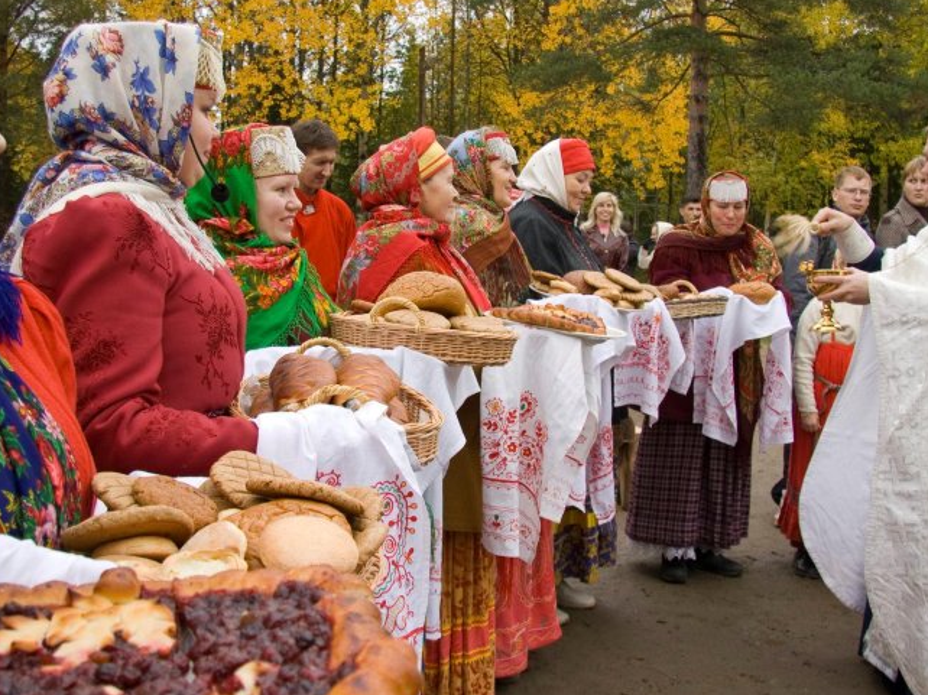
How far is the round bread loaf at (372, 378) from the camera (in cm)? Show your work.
Edge pixels: (337, 364), (399, 393)
Actual size ≈ 17.3 cm
Apparent size = √((399 − 337)² + (393 − 364)²) = 68 px
Focal length ≈ 960 px
Depth = focal length × actual size / apparent size = 960 × 17.3 / 68 = 244.2 cm
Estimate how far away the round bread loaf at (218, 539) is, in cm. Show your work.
Edge pixels: (180, 548), (246, 552)
Actual size ≈ 8.6 cm
Apparent size = √((246 − 180)² + (552 − 548)²) = 66 px
Depth = focal length × actual size / apparent size = 960 × 8.6 / 66 = 125.1 cm
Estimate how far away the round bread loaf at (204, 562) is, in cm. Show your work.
Edge pixels: (162, 567), (245, 559)
Actual size ≈ 10.0 cm
Apparent size = √((245 − 162)² + (567 − 559)²) = 83 px
Depth = focal length × actual size / apparent size = 960 × 10.0 / 83 = 115.7 cm
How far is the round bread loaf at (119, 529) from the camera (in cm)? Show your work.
Edge pixels: (59, 537), (192, 521)
Actual size ≈ 17.5 cm
Apparent size = √((192 − 59)² + (537 − 521)²) = 134 px
Depth = focal length × actual size / apparent size = 960 × 17.5 / 134 = 125.4 cm
